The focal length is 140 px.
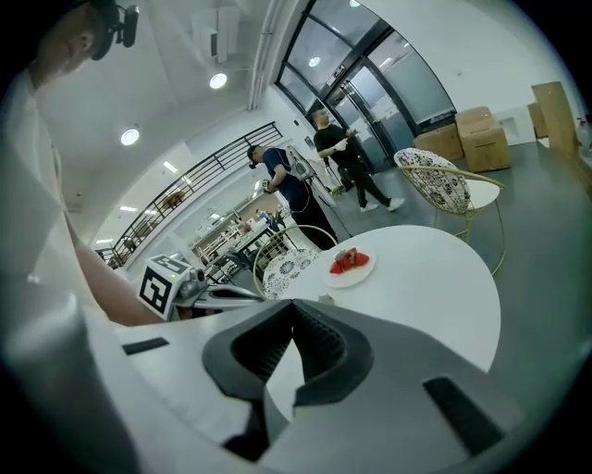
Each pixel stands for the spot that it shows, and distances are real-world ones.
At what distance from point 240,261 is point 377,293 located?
2082 millimetres

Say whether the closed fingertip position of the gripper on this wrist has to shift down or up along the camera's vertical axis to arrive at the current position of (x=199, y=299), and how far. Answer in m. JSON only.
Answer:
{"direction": "down", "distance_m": 0.045}

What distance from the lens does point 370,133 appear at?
281.3 cm

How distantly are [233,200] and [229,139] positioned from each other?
2.244 m

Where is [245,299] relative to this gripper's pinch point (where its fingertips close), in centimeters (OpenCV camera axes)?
(-7.3, 5.2, 9.9)

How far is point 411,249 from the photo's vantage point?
256mm

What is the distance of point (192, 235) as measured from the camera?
157.49 inches

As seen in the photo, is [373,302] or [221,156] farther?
[221,156]

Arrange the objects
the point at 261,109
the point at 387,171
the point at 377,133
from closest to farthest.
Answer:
the point at 377,133, the point at 387,171, the point at 261,109

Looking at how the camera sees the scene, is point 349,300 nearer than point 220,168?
Yes

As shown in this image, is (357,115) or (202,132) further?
(202,132)

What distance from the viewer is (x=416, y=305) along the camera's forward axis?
0.164 metres

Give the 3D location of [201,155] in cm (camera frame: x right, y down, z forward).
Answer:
(-321.1, -265.9, 389.4)

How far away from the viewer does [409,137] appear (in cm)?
214.9

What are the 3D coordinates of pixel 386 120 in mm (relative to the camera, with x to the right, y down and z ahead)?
(2022, -2521, 2289)

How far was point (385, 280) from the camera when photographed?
245 millimetres

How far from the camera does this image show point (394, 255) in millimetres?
280

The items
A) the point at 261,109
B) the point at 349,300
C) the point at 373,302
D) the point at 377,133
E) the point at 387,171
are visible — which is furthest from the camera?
the point at 261,109

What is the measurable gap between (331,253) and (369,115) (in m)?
3.843

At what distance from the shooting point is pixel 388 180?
2636 millimetres

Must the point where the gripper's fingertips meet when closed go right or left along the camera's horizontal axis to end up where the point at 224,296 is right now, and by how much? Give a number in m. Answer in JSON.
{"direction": "left", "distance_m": 0.118}

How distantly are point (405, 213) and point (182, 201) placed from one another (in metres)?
5.740

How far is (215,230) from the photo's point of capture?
14.052 ft

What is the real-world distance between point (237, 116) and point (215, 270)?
5399 millimetres

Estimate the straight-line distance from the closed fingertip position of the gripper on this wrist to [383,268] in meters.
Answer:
0.261

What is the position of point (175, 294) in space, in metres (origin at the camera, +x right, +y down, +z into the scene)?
(-0.163, 0.083, 0.147)

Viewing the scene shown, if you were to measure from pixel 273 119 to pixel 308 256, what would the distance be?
5896mm
